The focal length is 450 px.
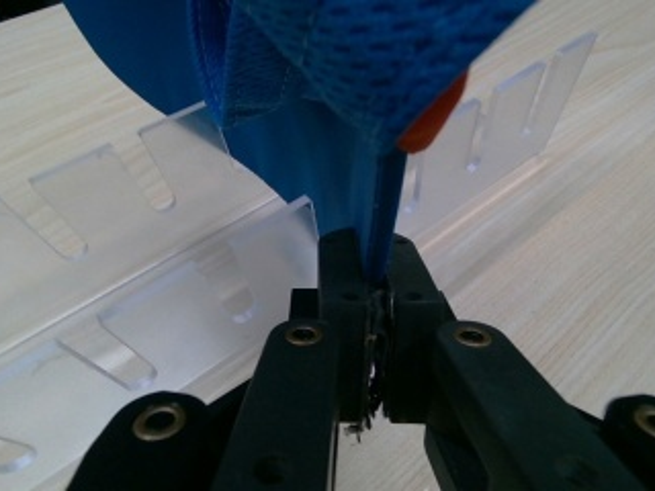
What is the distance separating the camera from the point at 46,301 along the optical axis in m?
0.183

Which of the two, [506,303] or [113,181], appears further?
[506,303]

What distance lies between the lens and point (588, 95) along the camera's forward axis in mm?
272

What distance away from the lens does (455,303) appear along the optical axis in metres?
0.188

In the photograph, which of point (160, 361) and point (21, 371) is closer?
point (21, 371)

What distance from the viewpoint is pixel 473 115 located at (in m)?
0.168

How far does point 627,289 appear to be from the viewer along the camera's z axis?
0.189 m

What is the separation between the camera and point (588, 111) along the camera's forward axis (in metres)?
0.263

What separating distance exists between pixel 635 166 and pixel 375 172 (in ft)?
0.720

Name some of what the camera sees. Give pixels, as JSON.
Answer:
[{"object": "thin blue hem", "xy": [353, 62]}]

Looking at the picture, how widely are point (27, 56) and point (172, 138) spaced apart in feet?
0.834

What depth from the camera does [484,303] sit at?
188 mm

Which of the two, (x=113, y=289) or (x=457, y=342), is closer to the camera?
(x=457, y=342)

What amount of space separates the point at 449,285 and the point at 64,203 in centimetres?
15.5

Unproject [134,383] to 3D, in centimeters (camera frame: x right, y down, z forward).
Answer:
(-6.1, 4.4, 14.0)

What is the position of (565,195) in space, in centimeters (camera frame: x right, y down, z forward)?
(12.0, -2.5, 22.3)

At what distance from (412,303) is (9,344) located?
0.184m

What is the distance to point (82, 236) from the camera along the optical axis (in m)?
0.171
